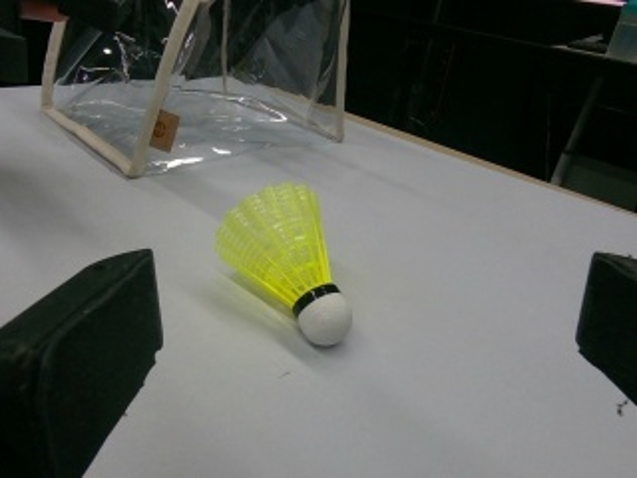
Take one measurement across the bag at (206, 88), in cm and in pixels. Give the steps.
Actual size ≈ 30.8 cm
Edges: (42, 88), (343, 88)
Size in pixels = 343 − 42 = 301 px
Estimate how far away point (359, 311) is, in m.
0.24
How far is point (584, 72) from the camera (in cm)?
100.1
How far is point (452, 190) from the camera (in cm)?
42.1
